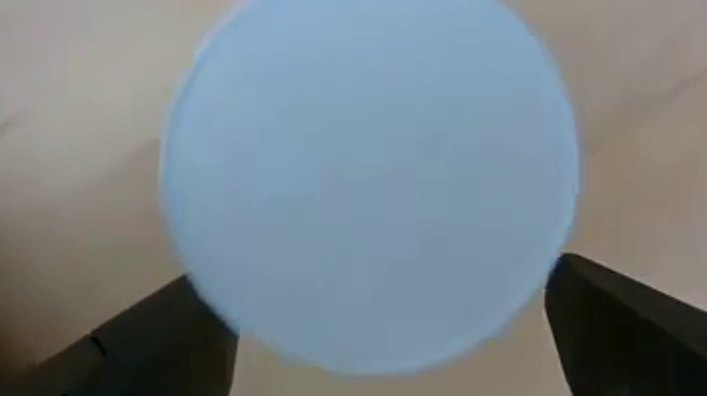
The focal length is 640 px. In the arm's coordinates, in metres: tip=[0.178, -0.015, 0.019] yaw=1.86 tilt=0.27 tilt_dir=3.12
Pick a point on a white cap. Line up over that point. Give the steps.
White cap: at (369, 161)
Where the gripper would land: (385, 286)
Gap right in the image ≈ -0.008 m
Gap up in the image ≈ 0.024 m
Image right, in the arm's axes = (cos(yaw), sin(yaw)) = (cos(1.86), sin(1.86)) = (-0.285, 0.958)
Image up, in the arm's axes = (-sin(yaw), cos(yaw)) = (-0.958, -0.285)
Move = gap right × image right + gap up × image up = -0.008 × (-0.285, 0.958) + 0.024 × (-0.958, -0.285) = (-0.021, -0.015) m
Target = tip + move = (0.178, -0.015) + (-0.021, -0.015) = (0.157, -0.030) m
Distance to move = √((-0.021)² + (-0.015)²) = 0.026 m
Lined up before moving (within 0.02 m)? 0.026 ≥ 0.02, so no
